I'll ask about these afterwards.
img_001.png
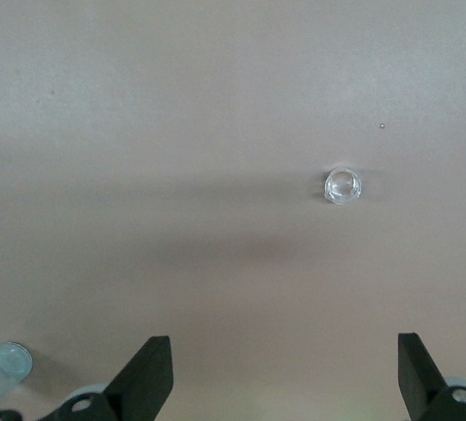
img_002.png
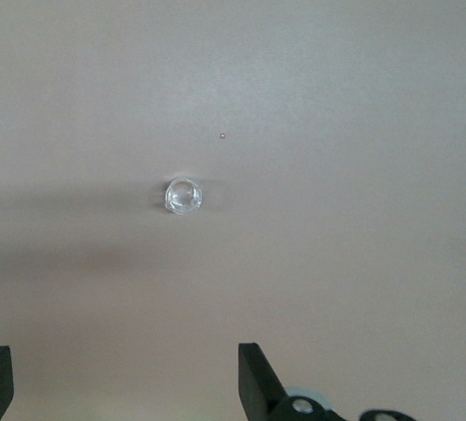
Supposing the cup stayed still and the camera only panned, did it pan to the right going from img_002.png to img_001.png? no
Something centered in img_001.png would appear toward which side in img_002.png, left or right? left
